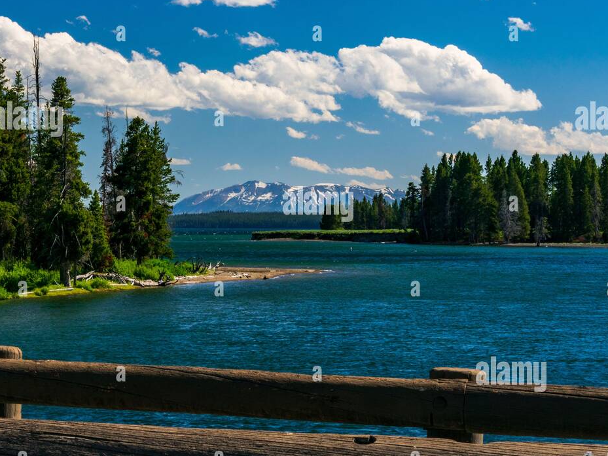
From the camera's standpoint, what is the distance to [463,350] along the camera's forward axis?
3232 cm

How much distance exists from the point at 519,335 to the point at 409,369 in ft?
40.6

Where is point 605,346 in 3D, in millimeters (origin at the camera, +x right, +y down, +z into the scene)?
(14266, 5615, 34177)

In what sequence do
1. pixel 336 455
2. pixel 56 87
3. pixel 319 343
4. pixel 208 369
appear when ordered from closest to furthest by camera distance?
pixel 336 455 → pixel 208 369 → pixel 319 343 → pixel 56 87

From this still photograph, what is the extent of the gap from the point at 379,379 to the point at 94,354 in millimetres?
27785

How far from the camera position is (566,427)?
4.24 meters

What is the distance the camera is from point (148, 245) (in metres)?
74.2

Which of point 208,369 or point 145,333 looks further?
point 145,333

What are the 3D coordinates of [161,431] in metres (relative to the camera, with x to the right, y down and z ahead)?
(-0.85, 1.23, 4.39)

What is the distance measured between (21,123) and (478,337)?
5126 centimetres

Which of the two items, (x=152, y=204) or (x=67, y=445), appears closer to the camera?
(x=67, y=445)

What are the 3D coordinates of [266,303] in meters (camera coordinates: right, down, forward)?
(-2.77, 5.51, 53.30)

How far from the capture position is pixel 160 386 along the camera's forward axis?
4.81 m

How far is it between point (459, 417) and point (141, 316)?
4172cm

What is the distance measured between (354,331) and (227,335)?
6721 mm

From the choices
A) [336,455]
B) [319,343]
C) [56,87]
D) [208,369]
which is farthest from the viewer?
[56,87]

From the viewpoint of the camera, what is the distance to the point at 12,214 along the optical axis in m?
65.0

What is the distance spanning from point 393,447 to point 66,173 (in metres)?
60.3

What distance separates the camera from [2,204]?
64.5 meters

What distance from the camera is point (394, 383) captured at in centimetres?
455

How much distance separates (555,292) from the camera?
63.3 m

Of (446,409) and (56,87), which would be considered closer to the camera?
(446,409)

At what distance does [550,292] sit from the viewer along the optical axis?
64.0m
